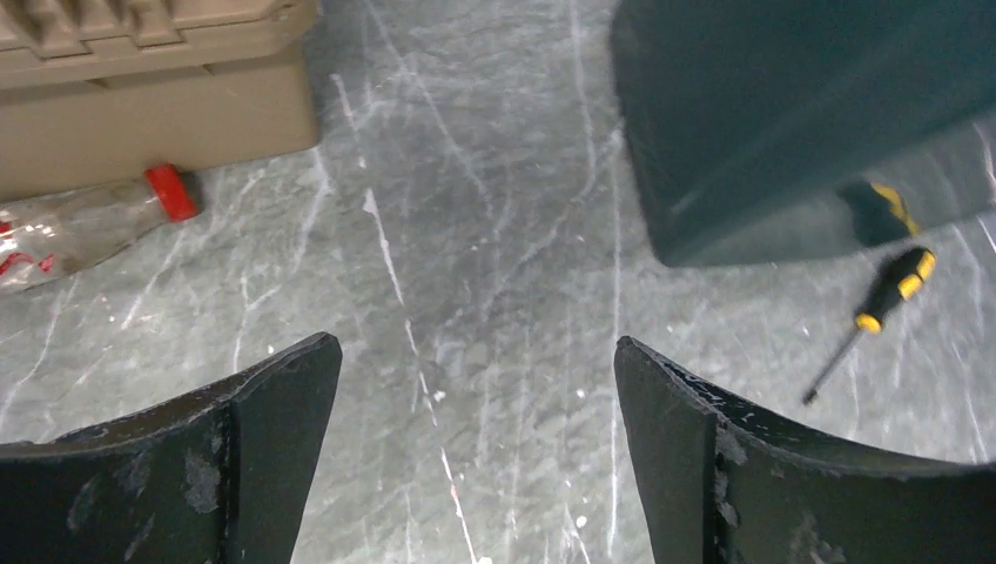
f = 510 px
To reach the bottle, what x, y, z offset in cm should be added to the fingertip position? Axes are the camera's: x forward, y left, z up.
[18.0, 27.6, 5.4]
